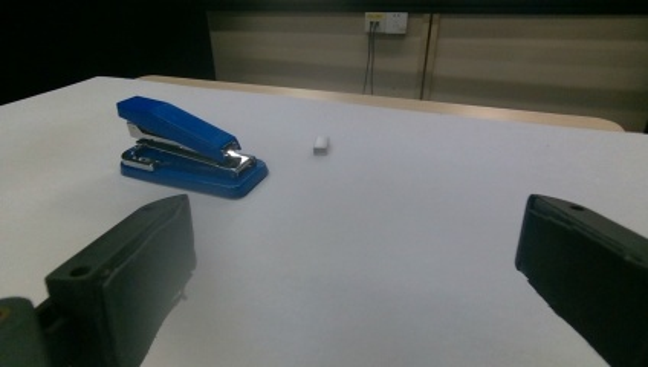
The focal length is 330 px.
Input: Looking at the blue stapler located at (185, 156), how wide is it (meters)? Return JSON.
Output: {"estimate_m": 0.058}
